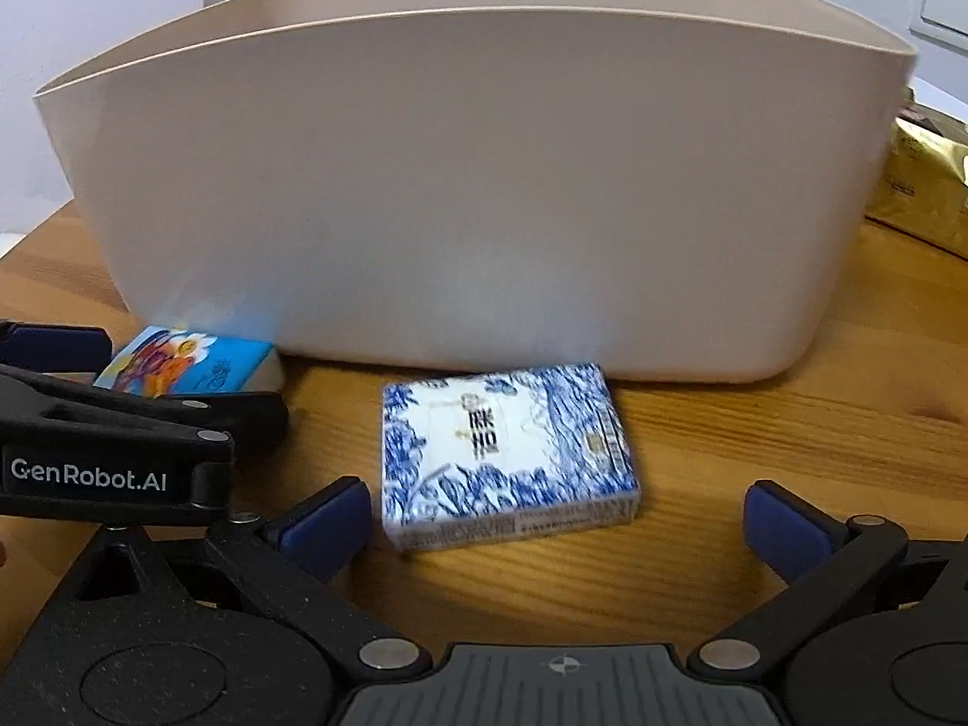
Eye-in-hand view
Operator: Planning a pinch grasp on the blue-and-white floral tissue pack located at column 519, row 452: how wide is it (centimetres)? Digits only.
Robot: 6.2
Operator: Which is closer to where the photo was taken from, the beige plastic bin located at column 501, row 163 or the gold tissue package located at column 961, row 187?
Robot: beige plastic bin
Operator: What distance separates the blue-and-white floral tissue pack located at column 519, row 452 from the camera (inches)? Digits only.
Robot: 5.6
